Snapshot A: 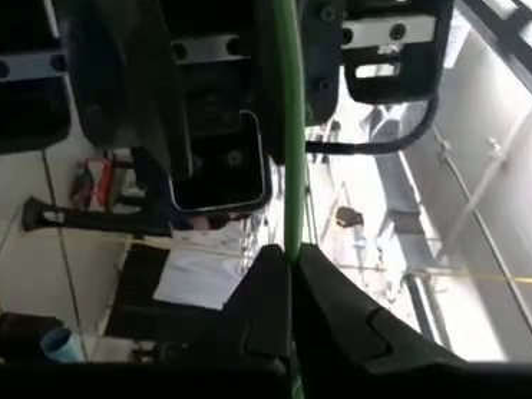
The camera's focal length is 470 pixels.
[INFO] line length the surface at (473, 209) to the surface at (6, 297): 3.63 m
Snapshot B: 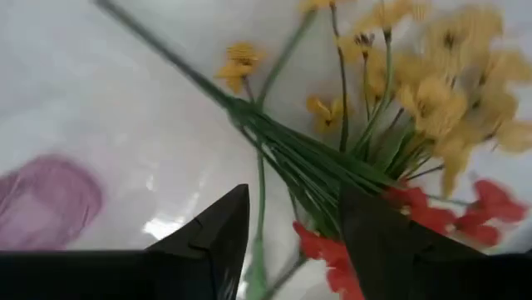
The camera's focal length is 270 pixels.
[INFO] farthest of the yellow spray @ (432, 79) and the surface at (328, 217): The surface at (328, 217)
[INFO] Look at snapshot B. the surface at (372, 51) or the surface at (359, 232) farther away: The surface at (372, 51)
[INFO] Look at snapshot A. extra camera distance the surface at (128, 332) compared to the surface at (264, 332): 5.07 m
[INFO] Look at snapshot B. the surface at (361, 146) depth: 0.18 m
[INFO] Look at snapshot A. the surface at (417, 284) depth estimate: 4.14 m
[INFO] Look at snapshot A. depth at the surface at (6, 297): 2.87 m
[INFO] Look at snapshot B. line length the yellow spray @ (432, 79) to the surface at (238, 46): 0.12 m
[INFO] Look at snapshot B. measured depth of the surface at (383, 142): 0.18 m
